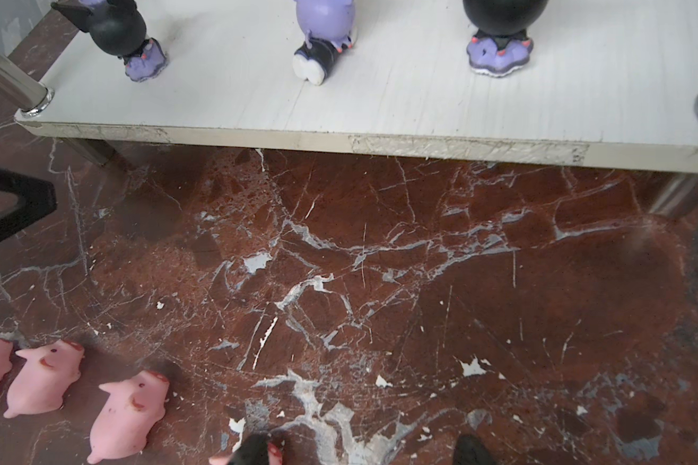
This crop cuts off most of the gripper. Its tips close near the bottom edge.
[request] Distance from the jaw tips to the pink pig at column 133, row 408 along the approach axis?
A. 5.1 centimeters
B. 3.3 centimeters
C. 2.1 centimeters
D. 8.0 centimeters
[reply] D.
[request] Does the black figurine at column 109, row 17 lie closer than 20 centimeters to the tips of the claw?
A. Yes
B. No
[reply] B.
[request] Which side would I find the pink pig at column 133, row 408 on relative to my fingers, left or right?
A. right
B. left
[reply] B.
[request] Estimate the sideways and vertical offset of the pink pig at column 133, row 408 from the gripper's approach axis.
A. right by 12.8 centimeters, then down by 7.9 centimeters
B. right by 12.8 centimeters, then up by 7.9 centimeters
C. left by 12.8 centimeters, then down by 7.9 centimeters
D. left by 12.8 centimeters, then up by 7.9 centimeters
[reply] C.
